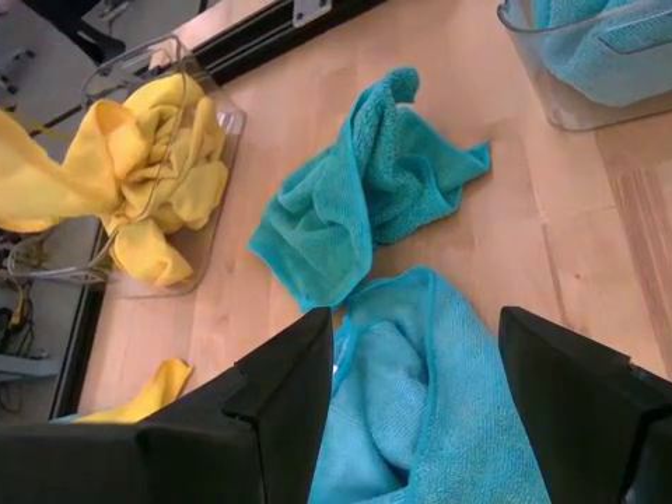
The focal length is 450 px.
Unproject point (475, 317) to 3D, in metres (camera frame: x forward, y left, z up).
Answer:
(0.284, -0.090, -0.042)

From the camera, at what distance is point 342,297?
335 millimetres

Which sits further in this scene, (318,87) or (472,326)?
(318,87)

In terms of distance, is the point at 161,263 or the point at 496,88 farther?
the point at 161,263

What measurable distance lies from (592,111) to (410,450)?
0.813ft

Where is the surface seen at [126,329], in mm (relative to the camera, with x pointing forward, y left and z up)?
(507, 224, -84)

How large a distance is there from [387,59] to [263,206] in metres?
0.189

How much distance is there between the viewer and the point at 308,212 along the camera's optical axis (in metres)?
0.390

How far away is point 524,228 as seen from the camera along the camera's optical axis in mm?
301

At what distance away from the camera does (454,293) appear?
296 mm

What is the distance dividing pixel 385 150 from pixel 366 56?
0.186 metres

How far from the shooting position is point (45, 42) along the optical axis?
13.834 feet

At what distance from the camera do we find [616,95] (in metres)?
0.266

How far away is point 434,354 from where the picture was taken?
0.881 feet

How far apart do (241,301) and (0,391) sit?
261.4 cm

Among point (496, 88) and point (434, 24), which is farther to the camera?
point (434, 24)

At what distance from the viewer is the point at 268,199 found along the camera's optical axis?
461mm

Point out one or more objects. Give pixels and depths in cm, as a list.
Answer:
- blue towel (406, 406): 25.7 cm
